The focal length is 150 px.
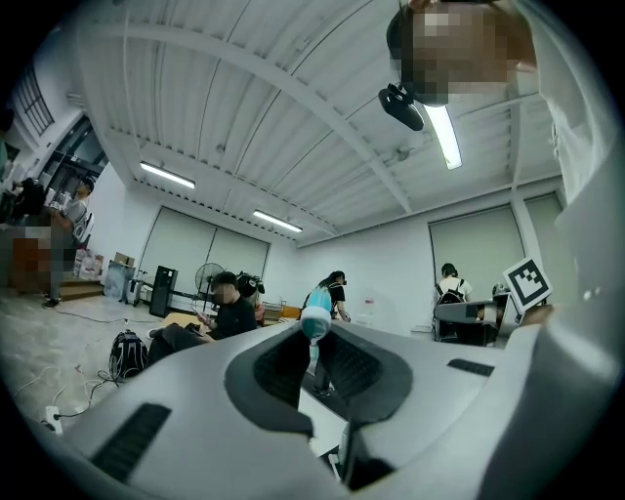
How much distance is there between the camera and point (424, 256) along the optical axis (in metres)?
2.27

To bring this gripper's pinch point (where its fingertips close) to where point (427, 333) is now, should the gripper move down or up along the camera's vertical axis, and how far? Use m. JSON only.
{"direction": "down", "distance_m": 1.013}

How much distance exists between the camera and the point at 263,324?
376.0 centimetres

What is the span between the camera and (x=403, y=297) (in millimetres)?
2310

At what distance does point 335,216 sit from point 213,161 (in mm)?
2705

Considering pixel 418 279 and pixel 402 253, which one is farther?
pixel 402 253

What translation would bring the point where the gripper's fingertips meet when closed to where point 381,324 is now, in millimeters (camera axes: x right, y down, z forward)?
(1260, 1338, 2309)

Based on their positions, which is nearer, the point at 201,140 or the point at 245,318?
the point at 245,318

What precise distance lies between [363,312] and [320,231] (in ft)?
8.35

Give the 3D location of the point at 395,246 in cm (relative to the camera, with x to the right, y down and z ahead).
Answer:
(167.1, -6.5, 273.6)

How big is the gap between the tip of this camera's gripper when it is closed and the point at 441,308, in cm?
23.0

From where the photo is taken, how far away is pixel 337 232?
151.22 inches

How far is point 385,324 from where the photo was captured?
2.37m

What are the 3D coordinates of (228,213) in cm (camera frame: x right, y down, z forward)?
(-237.5, -102.3, 374.0)

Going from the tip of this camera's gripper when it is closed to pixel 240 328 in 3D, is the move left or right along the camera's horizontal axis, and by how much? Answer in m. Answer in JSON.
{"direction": "left", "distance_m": 0.583}

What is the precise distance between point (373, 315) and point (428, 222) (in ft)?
6.71

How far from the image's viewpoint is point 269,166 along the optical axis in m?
2.12

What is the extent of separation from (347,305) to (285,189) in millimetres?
2738

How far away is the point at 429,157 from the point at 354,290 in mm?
2779

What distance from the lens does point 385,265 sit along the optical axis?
278.8 cm

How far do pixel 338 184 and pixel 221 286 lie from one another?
2240mm

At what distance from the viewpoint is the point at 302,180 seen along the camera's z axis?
7.782ft

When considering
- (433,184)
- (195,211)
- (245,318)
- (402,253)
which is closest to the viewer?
(245,318)

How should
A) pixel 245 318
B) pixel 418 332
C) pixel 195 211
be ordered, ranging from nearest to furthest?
1. pixel 245 318
2. pixel 418 332
3. pixel 195 211

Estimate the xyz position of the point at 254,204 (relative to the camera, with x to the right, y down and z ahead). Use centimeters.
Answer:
(-137.8, -106.9, 326.3)

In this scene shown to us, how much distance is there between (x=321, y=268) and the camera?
4.10 metres
